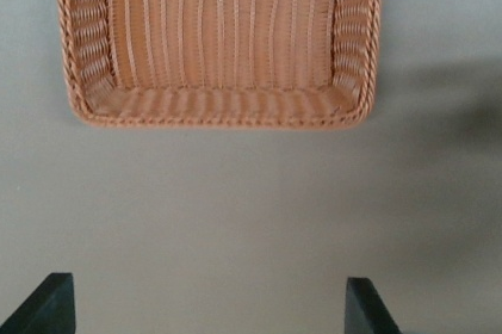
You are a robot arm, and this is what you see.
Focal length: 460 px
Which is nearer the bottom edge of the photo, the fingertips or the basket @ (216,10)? The fingertips
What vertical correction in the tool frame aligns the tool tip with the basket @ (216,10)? Up 16.8 centimetres
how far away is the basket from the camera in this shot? 55.0 centimetres
